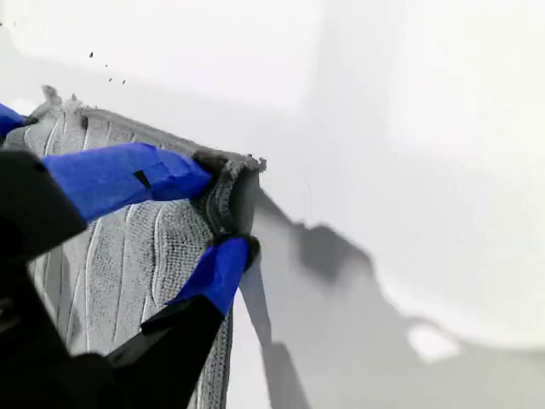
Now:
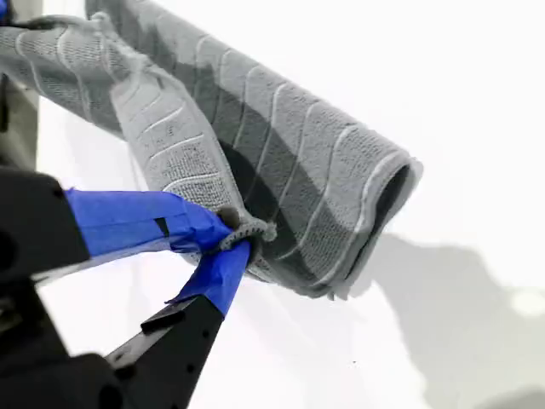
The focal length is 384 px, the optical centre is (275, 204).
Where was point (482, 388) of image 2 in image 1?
out of view
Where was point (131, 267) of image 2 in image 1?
out of view
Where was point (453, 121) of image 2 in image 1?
out of view
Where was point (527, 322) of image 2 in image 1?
out of view
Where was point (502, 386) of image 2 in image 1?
out of view
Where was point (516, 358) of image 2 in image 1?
out of view
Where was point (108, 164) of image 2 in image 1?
out of view
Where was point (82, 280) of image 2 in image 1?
out of view
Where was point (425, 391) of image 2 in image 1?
out of view
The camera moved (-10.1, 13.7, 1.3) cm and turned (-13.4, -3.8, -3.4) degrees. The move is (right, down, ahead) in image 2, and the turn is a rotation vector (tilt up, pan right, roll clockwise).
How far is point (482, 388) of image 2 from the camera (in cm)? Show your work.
In image 1: out of view, so can't triangulate
Estimated depth ≈ 17.6 cm
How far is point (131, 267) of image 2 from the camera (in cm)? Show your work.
In image 1: out of view, so can't triangulate
Estimated depth ≈ 43.7 cm
